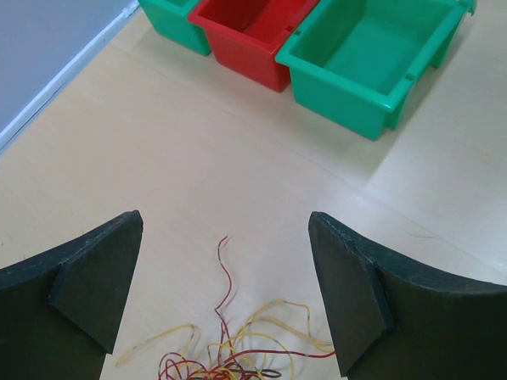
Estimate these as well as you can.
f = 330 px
Ignoring sideways offset, the red bin located at (249, 14) is ahead of the fingertips along the approach axis by 0.352 m.
I need to move sideways to line up with the red bin located at (249, 14), and the move is 0.022 m to the right.
